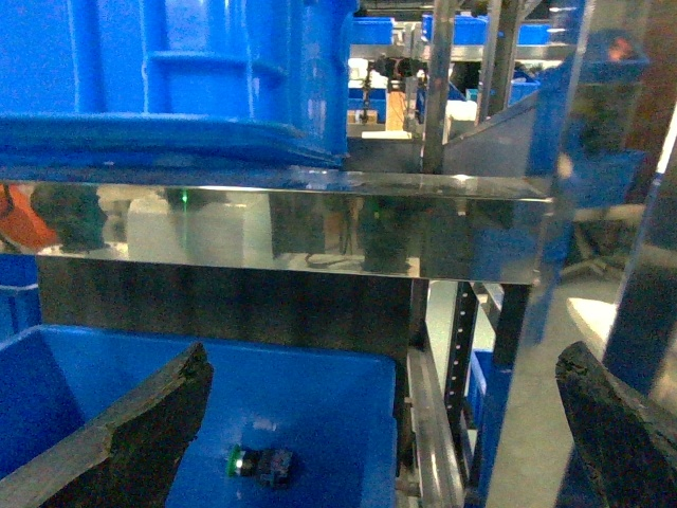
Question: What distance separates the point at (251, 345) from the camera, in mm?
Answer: approx. 509 millimeters

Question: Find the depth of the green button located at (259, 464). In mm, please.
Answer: approx. 510 millimeters

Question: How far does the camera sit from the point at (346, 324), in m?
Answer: approx. 0.502 meters

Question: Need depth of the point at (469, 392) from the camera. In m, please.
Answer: approx. 1.040 meters

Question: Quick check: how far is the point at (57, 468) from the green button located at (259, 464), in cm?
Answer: approx. 49.8 centimeters

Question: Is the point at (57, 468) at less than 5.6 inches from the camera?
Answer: yes

